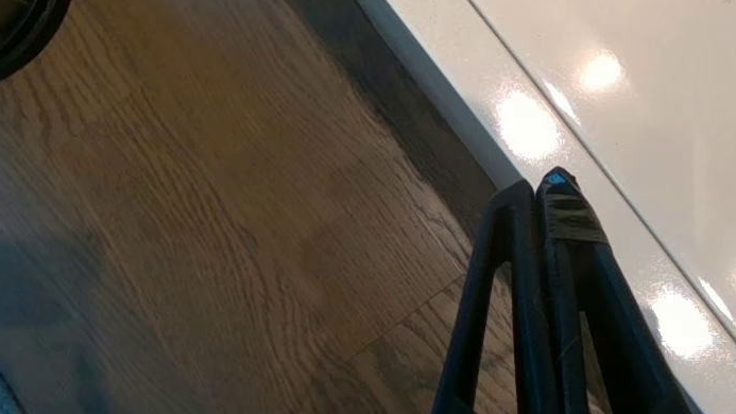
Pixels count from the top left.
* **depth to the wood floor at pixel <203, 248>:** 63.8 centimetres
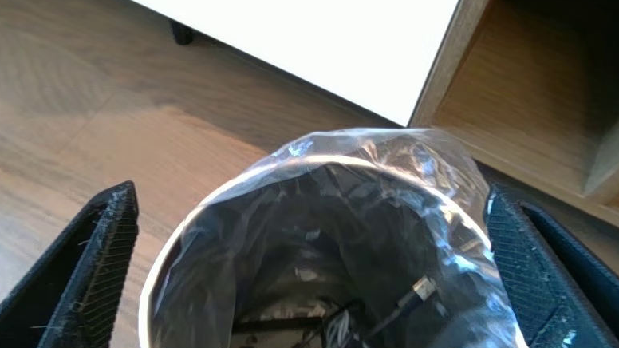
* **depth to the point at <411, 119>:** 54.4 centimetres
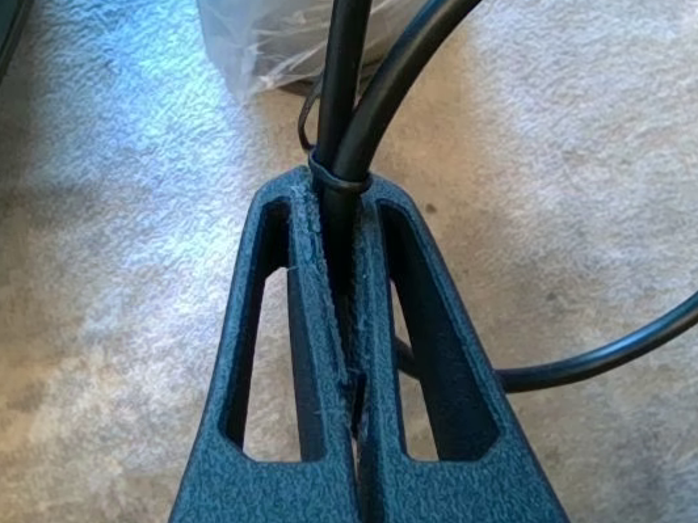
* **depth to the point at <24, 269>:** 74.1 centimetres
